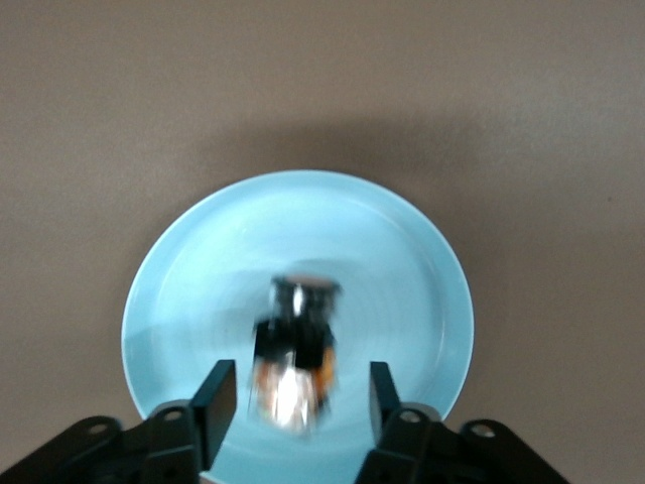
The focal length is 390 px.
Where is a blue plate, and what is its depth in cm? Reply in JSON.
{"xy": [335, 226], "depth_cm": 20.2}
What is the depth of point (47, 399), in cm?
21.6
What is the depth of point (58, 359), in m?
0.212
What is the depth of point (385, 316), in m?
0.216
